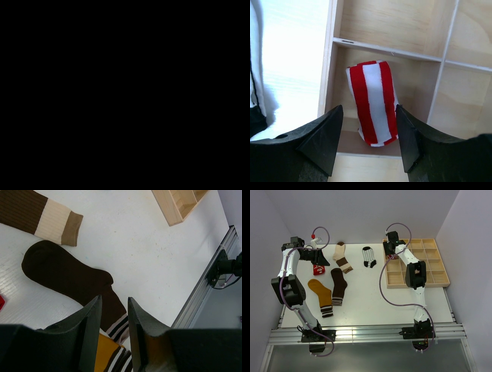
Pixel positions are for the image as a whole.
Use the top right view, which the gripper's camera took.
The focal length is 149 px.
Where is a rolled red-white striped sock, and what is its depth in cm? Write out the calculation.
Location: (373, 102)
Edges: (367, 62), (384, 145)
Apparent span = √((384 − 367)² + (145 − 62)²) = 85 px
True span ≈ 8.6 cm
Distance from the camera = focal length × true span / apparent span = 149 × 8.6 / 85 = 15.1 cm
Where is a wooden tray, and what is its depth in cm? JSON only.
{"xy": [325, 83], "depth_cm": 13.5}
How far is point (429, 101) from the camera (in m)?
0.16
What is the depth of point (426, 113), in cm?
16.1
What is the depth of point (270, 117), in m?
0.18
